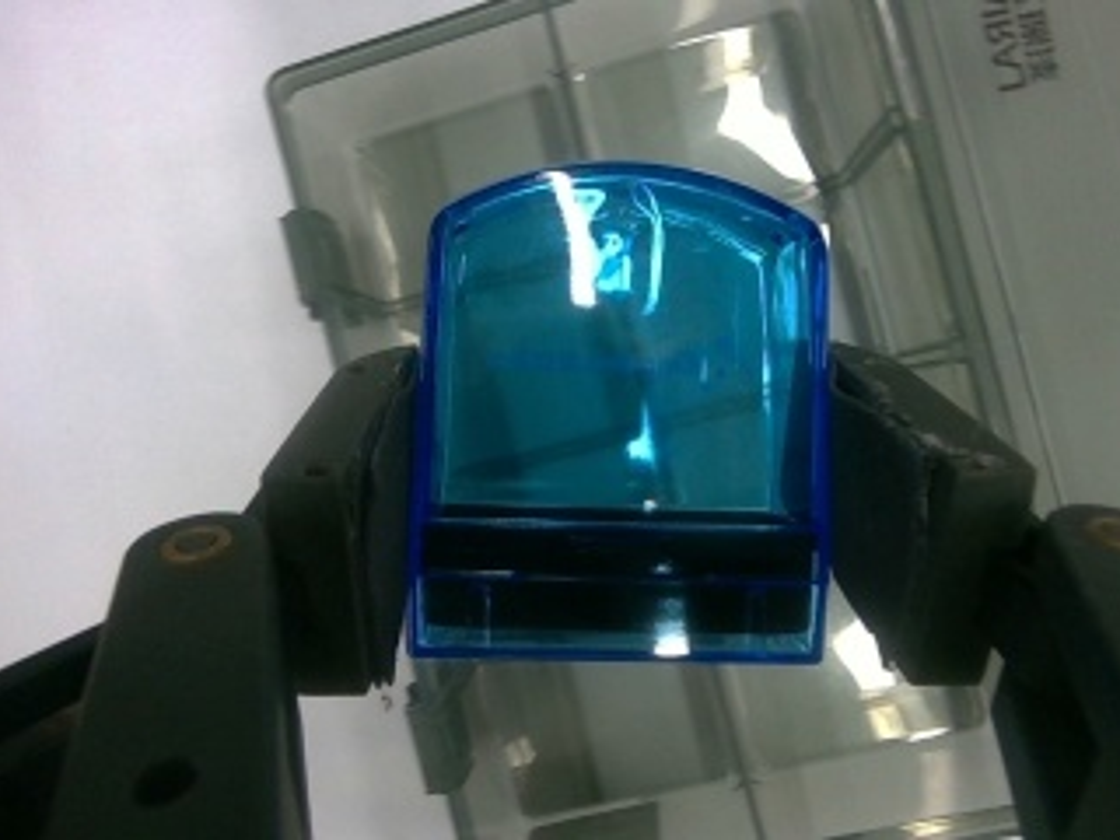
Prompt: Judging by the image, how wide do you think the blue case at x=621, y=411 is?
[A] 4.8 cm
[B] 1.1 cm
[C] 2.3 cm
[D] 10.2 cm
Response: [A] 4.8 cm

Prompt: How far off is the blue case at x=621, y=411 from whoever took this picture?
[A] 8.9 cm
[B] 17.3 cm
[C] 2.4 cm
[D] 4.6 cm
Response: [A] 8.9 cm

